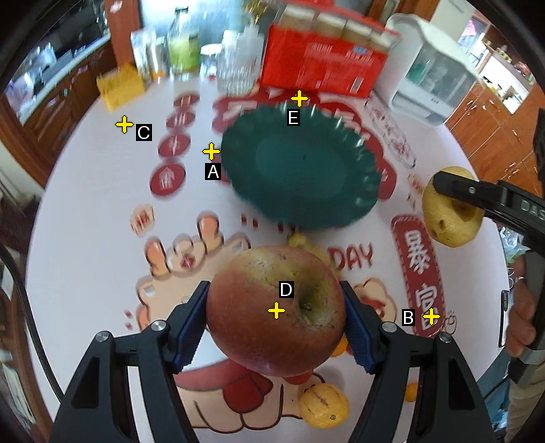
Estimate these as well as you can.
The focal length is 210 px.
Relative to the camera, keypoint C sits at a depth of 0.297 m.
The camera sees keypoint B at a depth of 0.237 m.
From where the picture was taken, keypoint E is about 0.376 m away.
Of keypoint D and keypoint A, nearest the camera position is keypoint D.
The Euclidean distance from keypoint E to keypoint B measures 0.476 m.
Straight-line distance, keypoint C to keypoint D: 0.437 m.
